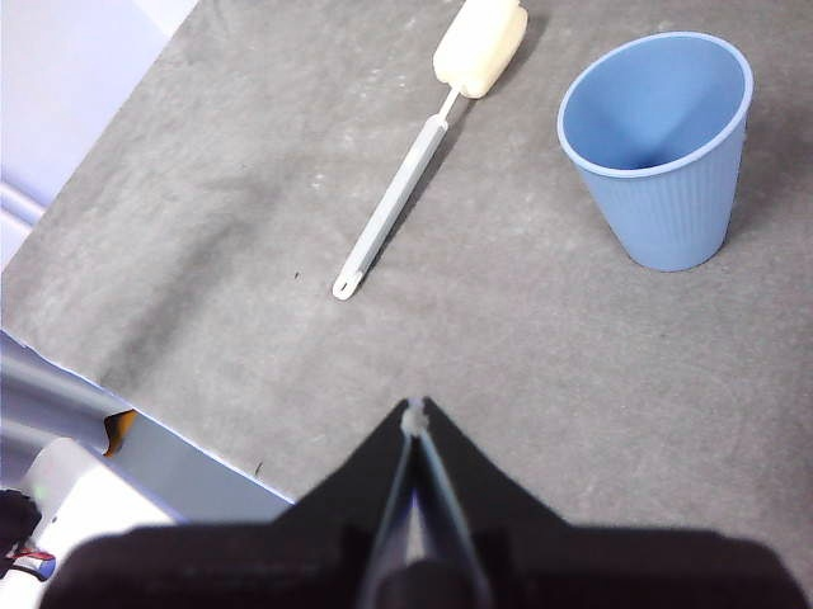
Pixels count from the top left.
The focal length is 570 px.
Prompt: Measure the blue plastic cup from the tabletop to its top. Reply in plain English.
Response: It stands 10.5 cm high.

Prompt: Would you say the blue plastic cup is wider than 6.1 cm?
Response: yep

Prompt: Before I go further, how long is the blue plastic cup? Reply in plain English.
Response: Around 11.3 cm, longest side.

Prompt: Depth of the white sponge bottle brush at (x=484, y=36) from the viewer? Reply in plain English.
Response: 43.9 cm or so.

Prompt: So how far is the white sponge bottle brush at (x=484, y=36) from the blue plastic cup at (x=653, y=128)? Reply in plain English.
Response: Roughly 18.3 cm in a straight line.

